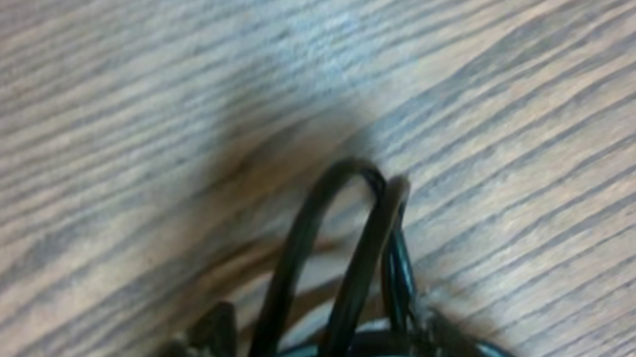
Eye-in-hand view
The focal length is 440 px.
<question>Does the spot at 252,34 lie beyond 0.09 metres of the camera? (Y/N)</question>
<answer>Y.</answer>
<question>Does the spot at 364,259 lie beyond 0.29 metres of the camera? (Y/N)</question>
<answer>N.</answer>
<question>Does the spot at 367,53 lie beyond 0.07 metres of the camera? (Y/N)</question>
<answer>Y.</answer>
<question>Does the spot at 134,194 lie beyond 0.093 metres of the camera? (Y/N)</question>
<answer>Y.</answer>
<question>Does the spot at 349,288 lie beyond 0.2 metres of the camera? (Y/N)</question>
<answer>N.</answer>
